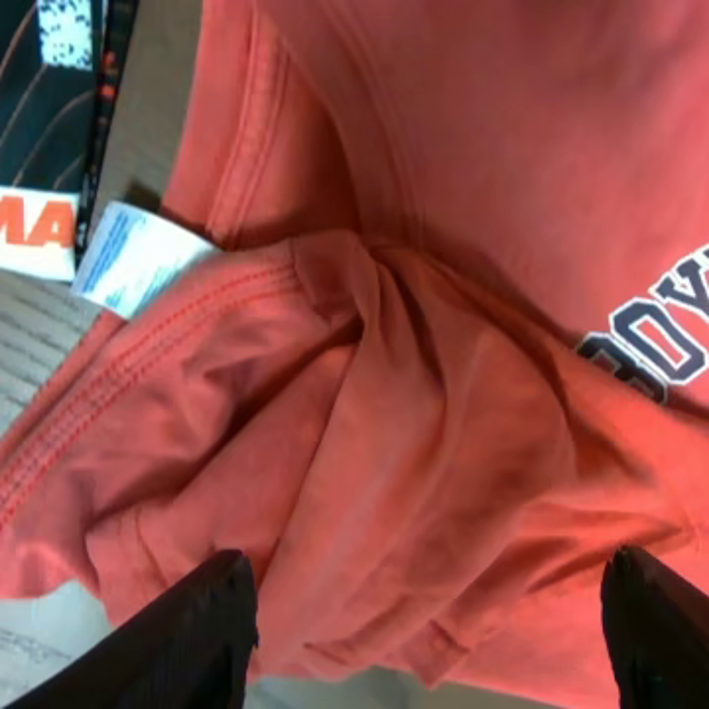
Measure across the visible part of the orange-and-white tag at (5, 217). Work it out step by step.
True size ≈ 2.1 cm
Opposite edges: (1, 266), (9, 188)
Size in the image = √((9 − 1)² + (266 − 188)²) = 78 px
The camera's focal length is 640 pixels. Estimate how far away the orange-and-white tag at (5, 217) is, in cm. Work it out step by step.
Depth = focal length × true size / size in the image = 640 × 2.1 / 78 = 17.2 cm
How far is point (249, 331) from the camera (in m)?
0.19
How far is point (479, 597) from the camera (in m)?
0.23
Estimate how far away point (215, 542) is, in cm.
18.9
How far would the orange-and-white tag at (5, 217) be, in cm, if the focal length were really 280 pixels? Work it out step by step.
Depth = focal length × true size / size in the image = 280 × 2.1 / 78 = 7.5 cm
